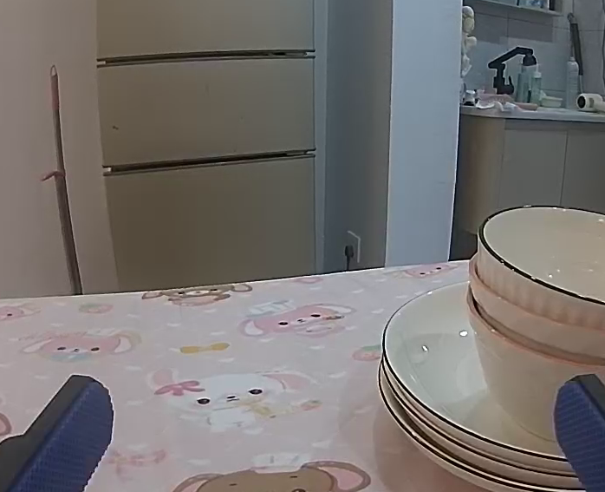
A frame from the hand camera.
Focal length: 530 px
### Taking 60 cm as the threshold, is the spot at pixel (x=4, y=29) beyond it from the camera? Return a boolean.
True

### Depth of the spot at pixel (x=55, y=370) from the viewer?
33.9 cm.

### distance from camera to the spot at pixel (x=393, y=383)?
25.8 cm.

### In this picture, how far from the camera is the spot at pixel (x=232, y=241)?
130.9 cm.

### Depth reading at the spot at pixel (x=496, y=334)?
20.9 cm.

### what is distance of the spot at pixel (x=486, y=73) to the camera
198.1 cm.

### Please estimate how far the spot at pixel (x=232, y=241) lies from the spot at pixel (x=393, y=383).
107.6 cm.

